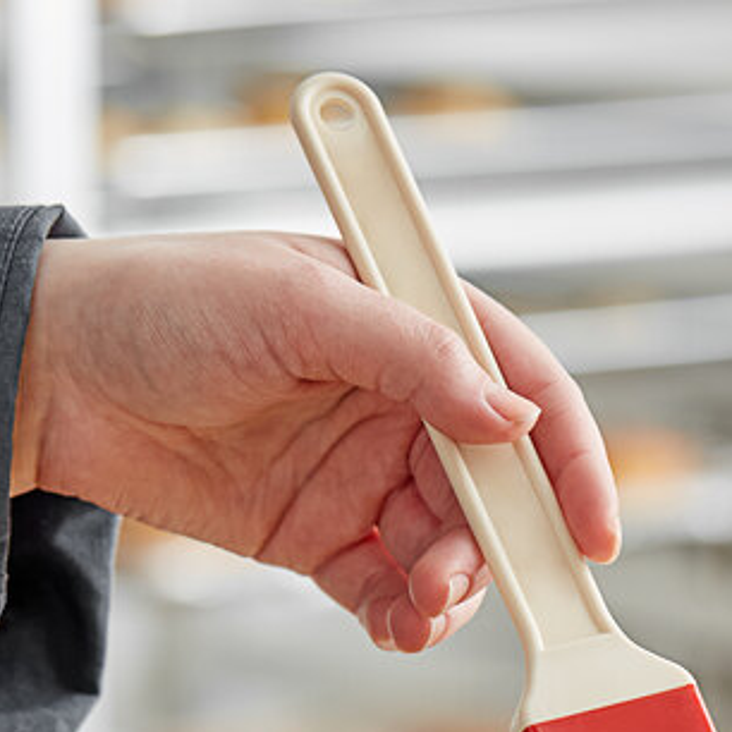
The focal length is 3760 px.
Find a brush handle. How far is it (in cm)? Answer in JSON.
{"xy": [477, 472], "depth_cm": 77.7}
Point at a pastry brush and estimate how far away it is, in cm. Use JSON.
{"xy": [587, 678], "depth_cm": 73.7}
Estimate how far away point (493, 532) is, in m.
0.765
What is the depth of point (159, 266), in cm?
79.9
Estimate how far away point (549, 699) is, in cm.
73.2
